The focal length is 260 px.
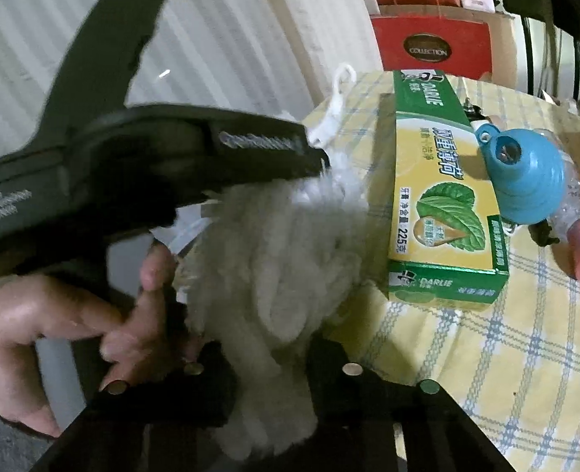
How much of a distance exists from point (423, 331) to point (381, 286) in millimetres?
36

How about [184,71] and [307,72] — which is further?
[307,72]

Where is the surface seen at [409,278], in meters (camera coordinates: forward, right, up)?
(0.106, 0.053, -0.018)

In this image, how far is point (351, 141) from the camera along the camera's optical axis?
23.3 centimetres

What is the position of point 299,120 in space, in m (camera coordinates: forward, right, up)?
(0.448, 0.019, 0.215)

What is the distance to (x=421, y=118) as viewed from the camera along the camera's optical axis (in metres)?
0.153

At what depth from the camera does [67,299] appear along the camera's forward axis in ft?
0.198

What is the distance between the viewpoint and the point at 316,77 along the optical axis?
35.8 centimetres

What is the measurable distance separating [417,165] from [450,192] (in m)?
0.026

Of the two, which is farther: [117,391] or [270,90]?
[270,90]

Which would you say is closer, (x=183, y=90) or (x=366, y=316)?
(x=366, y=316)

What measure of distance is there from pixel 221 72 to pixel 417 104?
319 mm

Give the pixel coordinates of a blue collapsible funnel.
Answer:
(518,175)

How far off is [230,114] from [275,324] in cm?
8.3

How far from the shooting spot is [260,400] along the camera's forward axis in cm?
9.1

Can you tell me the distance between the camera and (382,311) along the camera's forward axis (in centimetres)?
12.8

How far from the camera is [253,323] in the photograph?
104 mm

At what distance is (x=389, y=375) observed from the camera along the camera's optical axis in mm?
105
